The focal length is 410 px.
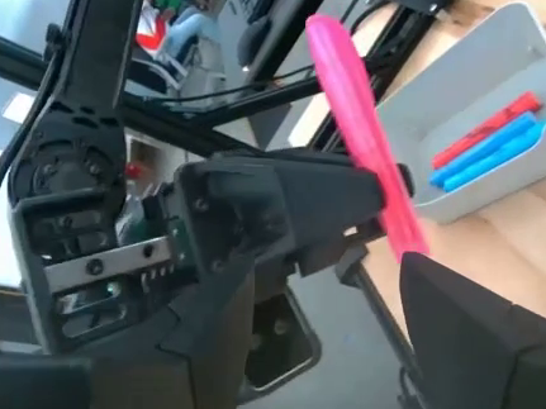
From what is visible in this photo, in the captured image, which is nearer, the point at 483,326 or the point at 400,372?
the point at 483,326

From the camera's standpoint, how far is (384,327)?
46.7 centimetres

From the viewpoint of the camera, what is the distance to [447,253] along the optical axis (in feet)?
1.389

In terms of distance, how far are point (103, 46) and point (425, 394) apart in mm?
400

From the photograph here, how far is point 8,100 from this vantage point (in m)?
4.883

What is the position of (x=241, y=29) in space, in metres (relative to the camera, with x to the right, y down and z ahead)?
(-0.080, -0.449, 1.051)

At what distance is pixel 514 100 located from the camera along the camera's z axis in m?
0.390

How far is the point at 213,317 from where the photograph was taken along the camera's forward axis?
6.8 centimetres

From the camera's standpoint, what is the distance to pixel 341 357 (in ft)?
5.607

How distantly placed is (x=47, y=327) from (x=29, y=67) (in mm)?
438

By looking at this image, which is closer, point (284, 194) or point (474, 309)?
point (474, 309)

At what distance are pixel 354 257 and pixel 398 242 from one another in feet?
1.377

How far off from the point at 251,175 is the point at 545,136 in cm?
26.9

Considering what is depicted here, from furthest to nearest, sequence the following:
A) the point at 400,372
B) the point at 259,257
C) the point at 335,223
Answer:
1. the point at 400,372
2. the point at 259,257
3. the point at 335,223

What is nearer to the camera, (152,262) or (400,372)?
(152,262)

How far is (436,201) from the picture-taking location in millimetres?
390

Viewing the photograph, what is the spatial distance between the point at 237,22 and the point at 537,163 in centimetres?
95.9

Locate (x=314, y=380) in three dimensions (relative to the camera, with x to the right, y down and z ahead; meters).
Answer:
(0.186, 0.774, 1.800)

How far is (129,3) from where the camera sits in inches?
10.62

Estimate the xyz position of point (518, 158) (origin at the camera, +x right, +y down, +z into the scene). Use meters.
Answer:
(0.205, -0.038, 0.330)

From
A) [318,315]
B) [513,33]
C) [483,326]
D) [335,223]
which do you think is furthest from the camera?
[318,315]

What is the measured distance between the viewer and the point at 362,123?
0.125 metres

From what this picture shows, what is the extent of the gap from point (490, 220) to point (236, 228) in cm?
32.2
